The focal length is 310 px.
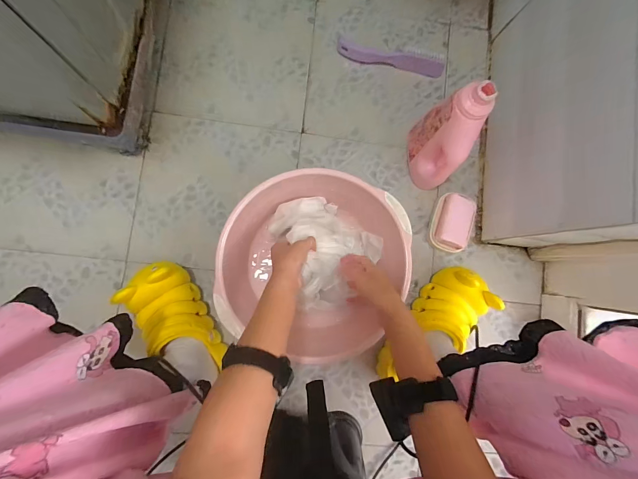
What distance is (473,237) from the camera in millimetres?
649

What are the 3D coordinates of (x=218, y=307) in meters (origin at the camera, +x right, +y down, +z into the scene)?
(-0.153, 0.104, 0.470)

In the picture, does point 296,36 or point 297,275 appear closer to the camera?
point 297,275

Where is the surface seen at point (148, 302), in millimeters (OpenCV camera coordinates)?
(-281, 103, 508)

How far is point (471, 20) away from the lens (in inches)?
26.97

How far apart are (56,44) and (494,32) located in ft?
2.603

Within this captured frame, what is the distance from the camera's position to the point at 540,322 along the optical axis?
40.9cm

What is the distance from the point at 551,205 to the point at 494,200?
13.0cm

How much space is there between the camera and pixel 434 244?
2.040ft

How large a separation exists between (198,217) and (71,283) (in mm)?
254

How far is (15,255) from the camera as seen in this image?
1.852 feet

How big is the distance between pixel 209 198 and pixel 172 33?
34.4 centimetres

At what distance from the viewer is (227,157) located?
61.7cm

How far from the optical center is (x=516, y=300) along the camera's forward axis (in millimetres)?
653

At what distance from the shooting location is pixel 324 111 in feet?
2.134

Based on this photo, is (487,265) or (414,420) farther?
(487,265)

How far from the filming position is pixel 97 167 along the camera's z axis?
58.0cm

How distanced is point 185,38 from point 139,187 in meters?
0.317

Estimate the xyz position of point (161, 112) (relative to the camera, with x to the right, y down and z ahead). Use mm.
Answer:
(-312, -252, 611)

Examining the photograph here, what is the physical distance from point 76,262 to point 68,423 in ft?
1.372

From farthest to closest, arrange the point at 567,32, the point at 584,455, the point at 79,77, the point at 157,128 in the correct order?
the point at 157,128 > the point at 567,32 > the point at 79,77 > the point at 584,455

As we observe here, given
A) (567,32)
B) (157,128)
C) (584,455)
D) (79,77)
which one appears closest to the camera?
(584,455)
